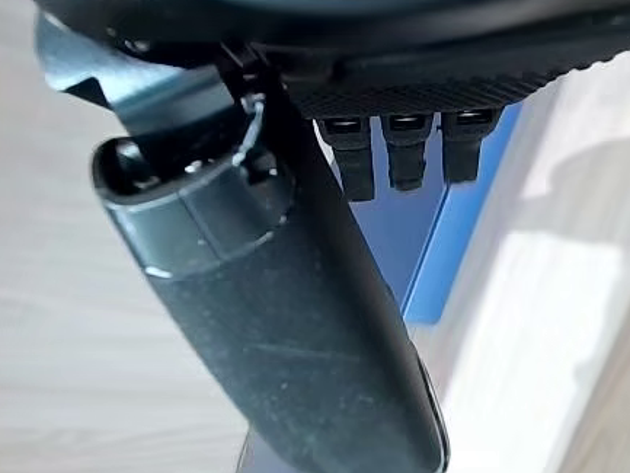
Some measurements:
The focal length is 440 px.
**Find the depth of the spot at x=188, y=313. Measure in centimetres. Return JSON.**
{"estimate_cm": 6.5}

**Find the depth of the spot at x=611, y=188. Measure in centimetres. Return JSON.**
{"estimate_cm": 22.1}

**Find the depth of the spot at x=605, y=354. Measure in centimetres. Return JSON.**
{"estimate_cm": 21.7}

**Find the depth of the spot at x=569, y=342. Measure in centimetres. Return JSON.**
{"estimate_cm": 23.2}

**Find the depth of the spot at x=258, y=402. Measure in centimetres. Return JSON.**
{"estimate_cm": 7.2}

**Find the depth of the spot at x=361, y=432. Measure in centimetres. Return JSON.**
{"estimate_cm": 7.5}

